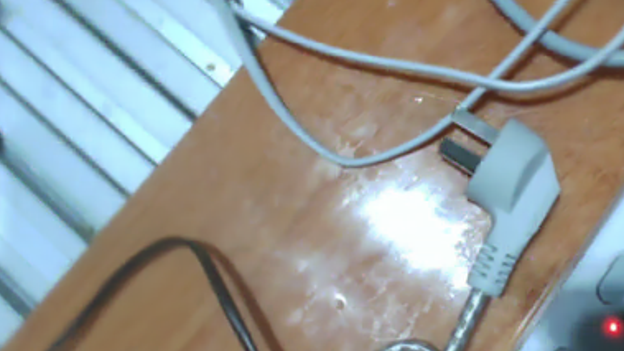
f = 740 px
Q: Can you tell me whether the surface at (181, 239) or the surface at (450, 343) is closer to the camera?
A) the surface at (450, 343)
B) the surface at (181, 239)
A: A
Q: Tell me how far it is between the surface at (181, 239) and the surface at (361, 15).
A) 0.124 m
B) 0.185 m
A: A
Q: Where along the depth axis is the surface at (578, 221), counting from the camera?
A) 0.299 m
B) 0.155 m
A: A
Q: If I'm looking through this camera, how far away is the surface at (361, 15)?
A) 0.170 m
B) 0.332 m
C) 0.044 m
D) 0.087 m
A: B
